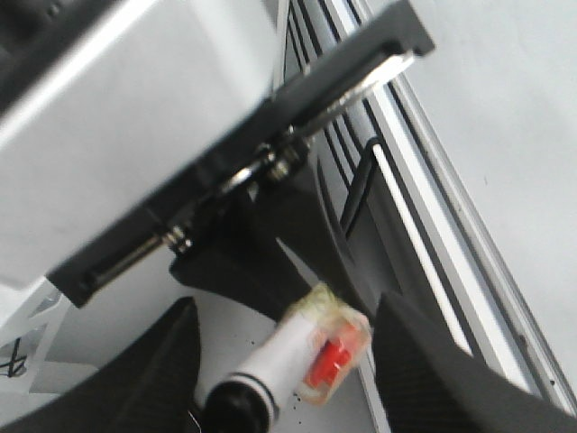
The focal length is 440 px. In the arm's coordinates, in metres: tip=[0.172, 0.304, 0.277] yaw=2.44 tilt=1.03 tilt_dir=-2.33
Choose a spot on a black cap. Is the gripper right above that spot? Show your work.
Black cap: at (235, 409)
Going straight down, the gripper lands at: (291, 341)
Error right in the picture ≈ -0.014 m
Error up in the picture ≈ -0.021 m
Picture right, in the arm's axes = (cos(yaw), sin(yaw)) = (cos(2.44), sin(2.44)) = (-0.764, 0.645)
Picture up, in the arm's axes = (-sin(yaw), cos(yaw)) = (-0.645, -0.764)
Move = error right × picture right + error up × picture up = -0.014 × (-0.764, 0.645) + (-0.021) × (-0.645, -0.764) = (0.024, 0.007) m
Target = tip + move = (0.172, 0.304) + (0.024, 0.007) = (0.196, 0.311) m
Length of the move = √(0.024² + 0.007²) = 0.025 m
Lined up (within 0.02 m)? 0.025 ≥ 0.02, so no
